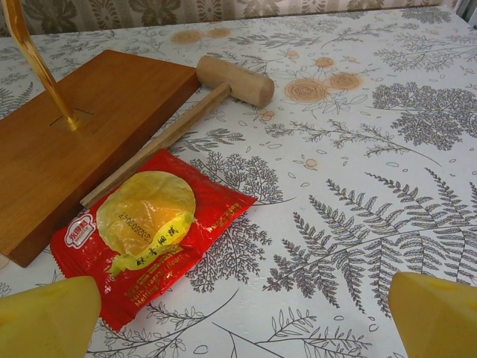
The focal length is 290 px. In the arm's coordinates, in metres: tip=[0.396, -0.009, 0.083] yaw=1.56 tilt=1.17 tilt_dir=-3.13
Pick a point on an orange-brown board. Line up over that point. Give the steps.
Orange-brown board: pixel (54, 165)
Going straight down, the gripper lands at: (251, 341)
Offset right in the picture ≈ -0.136 m
Offset up in the picture ≈ 0.111 m
Picture right, in the arm's axes = (cos(yaw), sin(yaw)) = (cos(1.56), sin(1.56)) = (0.011, 1.000)
Picture up, in the arm's axes = (-sin(yaw), cos(yaw)) = (-1.000, 0.011)
Move = offset right × picture right + offset up × picture up = -0.136 × (0.011, 1.000) + 0.111 × (-1.000, 0.011) = (-0.112, -0.135) m
New position = tip + move = (0.396, -0.009) + (-0.112, -0.135) = (0.284, -0.144) m
Length of the move = √((-0.112)² + (-0.135)²) = 0.175 m
Lined up already (within 0.02 m)? 0.175 ≥ 0.02, so no
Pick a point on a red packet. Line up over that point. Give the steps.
Red packet: pixel (100, 245)
Going straight down, the gripper lands at: (251, 341)
Offset right in the picture ≈ -0.086 m
Offset up in the picture ≈ 0.049 m
Picture right, in the arm's axes = (cos(yaw), sin(yaw)) = (cos(1.56), sin(1.56)) = (0.011, 1.000)
Picture up, in the arm's axes = (-sin(yaw), cos(yaw)) = (-1.000, 0.011)
Move = offset right × picture right + offset up × picture up = -0.086 × (0.011, 1.000) + 0.049 × (-1.000, 0.011) = (-0.050, -0.085) m
New position = tip + move = (0.396, -0.009) + (-0.050, -0.085) = (0.346, -0.094) m
Length of the move = √((-0.050)² + (-0.085)²) = 0.099 m
Lined up already (within 0.02 m)? 0.099 ≥ 0.02, so no
